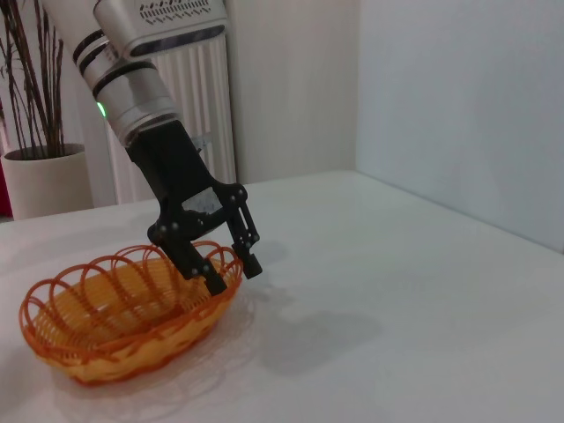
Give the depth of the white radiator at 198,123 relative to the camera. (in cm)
Approximately 169.4 centimeters.

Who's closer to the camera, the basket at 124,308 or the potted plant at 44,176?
The basket.

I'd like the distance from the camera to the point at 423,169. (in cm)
Approximately 70.8 centimeters.

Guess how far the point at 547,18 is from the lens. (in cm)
Approximately 50.0 centimeters.

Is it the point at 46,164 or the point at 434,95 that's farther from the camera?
The point at 46,164.

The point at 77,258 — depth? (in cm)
Approximately 56.9 centimeters.

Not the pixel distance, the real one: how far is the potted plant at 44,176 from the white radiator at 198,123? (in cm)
Approximately 63.7 centimeters.

